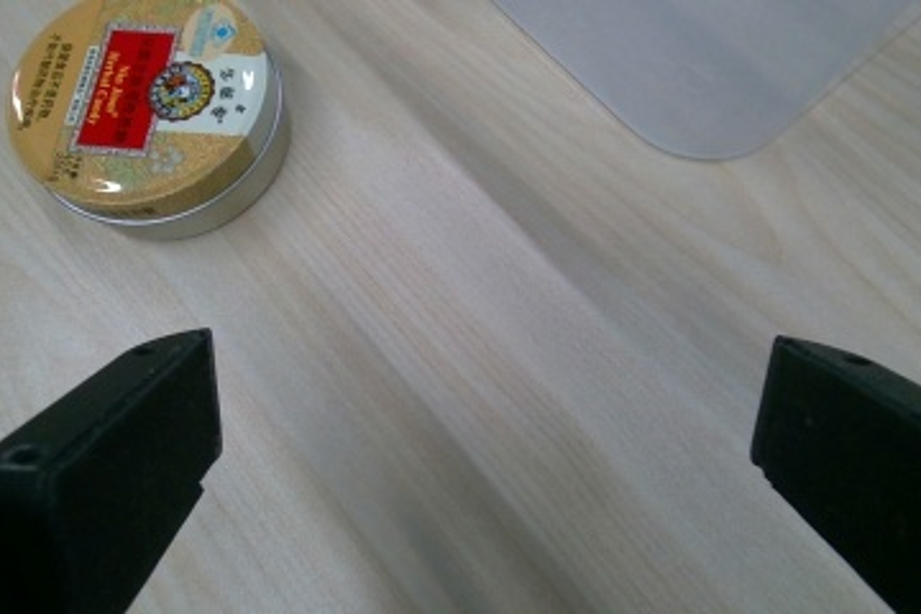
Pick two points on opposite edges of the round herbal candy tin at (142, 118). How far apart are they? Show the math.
Actual span ≈ 7.1 cm
Opposite edges: (8, 118), (285, 118)
Apparent span = 285 − 8 = 277 px
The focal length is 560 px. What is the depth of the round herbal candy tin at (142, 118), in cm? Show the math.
Depth = focal length × actual span ÷ apparent span = 560 × 7.1 ÷ 277 = 14.4 cm
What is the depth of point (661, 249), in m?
0.154
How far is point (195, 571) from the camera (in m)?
0.135
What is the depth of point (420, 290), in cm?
15.3
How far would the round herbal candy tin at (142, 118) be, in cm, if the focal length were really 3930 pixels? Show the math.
Depth = focal length × actual span ÷ apparent span = 3930 × 7.1 ÷ 277 = 100.7 cm
